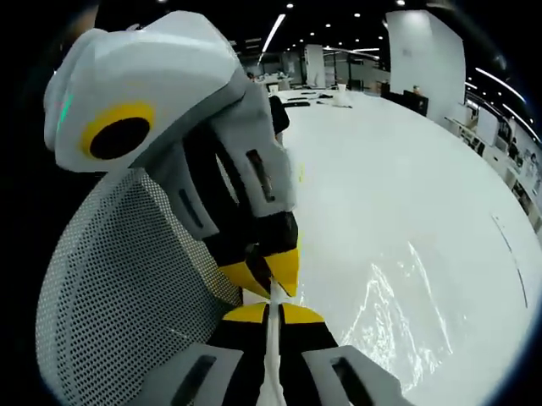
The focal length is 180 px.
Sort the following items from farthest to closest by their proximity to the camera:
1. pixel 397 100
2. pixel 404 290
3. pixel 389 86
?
1. pixel 389 86
2. pixel 397 100
3. pixel 404 290

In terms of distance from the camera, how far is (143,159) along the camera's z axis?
72mm

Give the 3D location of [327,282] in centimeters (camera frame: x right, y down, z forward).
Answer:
(5.9, 7.0, 17.6)

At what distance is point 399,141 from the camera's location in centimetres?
41.1

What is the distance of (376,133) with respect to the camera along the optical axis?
45.4cm

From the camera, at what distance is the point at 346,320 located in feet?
0.471

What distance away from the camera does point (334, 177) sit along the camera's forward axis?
302mm

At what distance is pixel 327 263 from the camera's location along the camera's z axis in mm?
192

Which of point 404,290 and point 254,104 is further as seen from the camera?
point 404,290

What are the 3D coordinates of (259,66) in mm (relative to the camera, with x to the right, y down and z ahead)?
(-398, -4797, 4167)

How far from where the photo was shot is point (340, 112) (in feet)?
2.096

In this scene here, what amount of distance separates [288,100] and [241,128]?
1007 mm

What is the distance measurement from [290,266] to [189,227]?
0.069 metres

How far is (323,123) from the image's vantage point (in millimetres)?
522

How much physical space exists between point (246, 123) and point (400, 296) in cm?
21.7

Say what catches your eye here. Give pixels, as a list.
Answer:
- clear resealable bag (398,296)

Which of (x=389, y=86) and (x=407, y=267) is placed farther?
(x=389, y=86)
